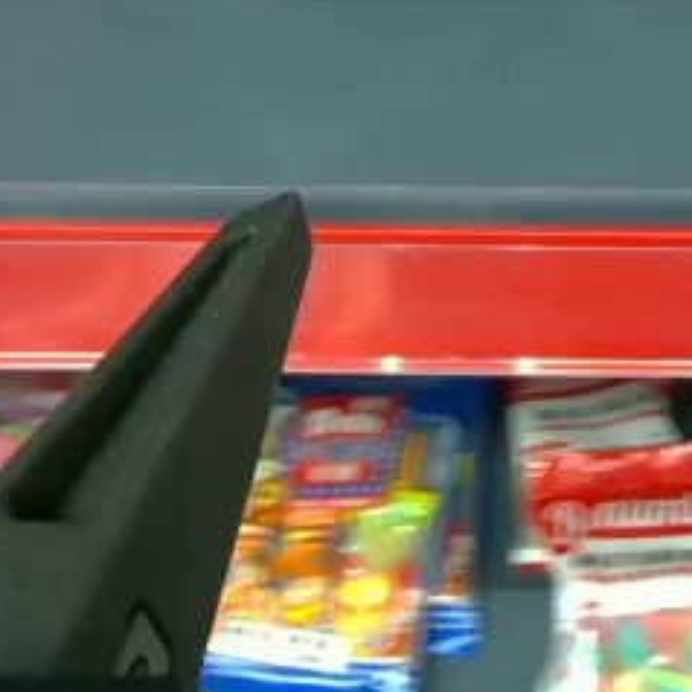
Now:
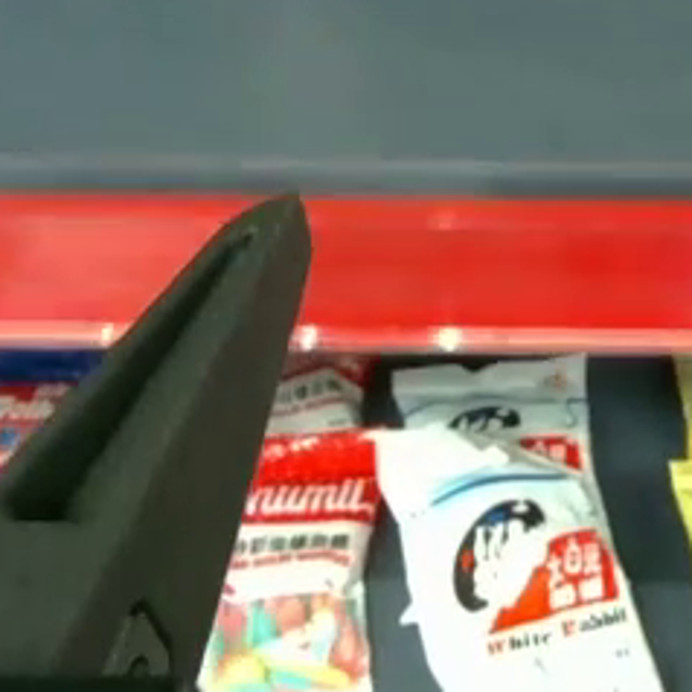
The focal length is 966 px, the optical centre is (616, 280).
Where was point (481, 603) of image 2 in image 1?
out of view
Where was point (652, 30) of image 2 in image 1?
out of view
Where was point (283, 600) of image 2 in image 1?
[656, 615]
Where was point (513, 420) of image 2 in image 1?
out of view
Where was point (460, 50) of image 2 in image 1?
out of view
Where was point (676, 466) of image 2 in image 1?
out of view
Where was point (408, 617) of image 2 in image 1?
out of view
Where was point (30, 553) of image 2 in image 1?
on the gripper
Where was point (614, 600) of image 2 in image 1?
out of view
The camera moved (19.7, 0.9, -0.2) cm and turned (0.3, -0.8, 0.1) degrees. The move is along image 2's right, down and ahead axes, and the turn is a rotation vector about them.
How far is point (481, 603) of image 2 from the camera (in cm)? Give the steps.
Same point in image 1: out of view, so can't triangulate
Depth ≈ 48.5 cm
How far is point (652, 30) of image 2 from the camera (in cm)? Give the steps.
Same point in image 1: out of view, so can't triangulate
Depth ≈ 26.2 cm
